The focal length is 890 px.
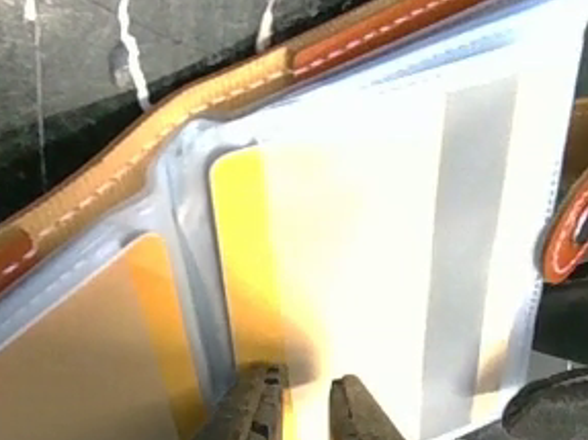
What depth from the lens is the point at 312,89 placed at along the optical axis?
0.12m

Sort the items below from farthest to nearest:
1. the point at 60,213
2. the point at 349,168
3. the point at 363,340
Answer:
1. the point at 363,340
2. the point at 349,168
3. the point at 60,213

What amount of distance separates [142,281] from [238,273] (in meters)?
0.02

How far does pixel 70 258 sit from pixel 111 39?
1.02 inches

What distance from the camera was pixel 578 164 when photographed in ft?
0.54

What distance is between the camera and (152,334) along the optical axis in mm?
114

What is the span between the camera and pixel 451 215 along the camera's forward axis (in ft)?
0.47

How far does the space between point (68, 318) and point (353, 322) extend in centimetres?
5.6

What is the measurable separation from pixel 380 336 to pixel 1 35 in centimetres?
8.2

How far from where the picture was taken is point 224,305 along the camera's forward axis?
0.417 ft

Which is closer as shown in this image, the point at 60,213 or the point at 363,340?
the point at 60,213

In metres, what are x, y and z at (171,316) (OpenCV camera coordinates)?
(-0.016, 0.013, 0.116)

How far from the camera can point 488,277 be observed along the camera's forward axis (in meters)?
0.16

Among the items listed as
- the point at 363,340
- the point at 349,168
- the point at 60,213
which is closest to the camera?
the point at 60,213

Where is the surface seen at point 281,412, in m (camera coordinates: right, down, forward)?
(-0.002, 0.031, 0.138)

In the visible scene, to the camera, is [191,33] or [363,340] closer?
[191,33]

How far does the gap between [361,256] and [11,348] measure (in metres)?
0.06

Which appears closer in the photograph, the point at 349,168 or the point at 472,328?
the point at 349,168

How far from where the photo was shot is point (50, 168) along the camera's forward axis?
108 millimetres

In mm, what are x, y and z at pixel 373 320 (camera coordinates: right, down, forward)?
(13, 17, 148)

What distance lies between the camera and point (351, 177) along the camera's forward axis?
0.13m

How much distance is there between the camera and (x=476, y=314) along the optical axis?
161mm

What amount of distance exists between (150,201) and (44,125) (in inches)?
0.59
